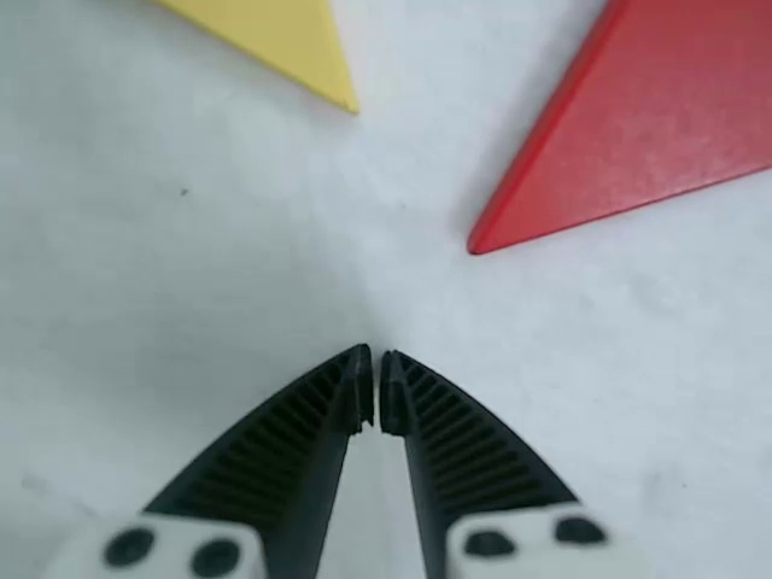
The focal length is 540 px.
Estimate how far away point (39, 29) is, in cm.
9.8
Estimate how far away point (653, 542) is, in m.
0.142
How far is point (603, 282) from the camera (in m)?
0.117
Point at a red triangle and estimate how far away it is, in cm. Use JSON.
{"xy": [651, 121], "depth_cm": 9.7}
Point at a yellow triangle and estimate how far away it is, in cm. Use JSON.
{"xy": [279, 36], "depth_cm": 9.2}
